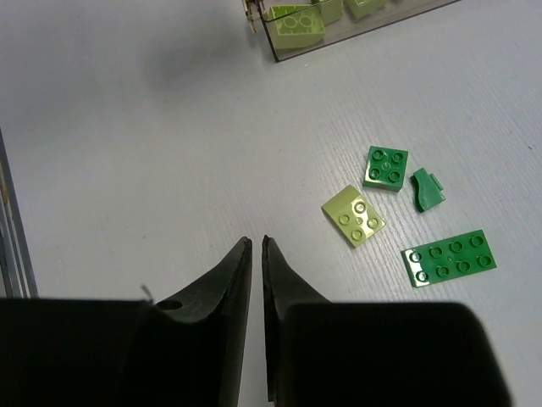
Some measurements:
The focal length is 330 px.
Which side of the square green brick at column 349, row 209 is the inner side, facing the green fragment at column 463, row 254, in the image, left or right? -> Right
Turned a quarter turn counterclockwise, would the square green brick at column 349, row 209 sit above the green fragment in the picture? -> No
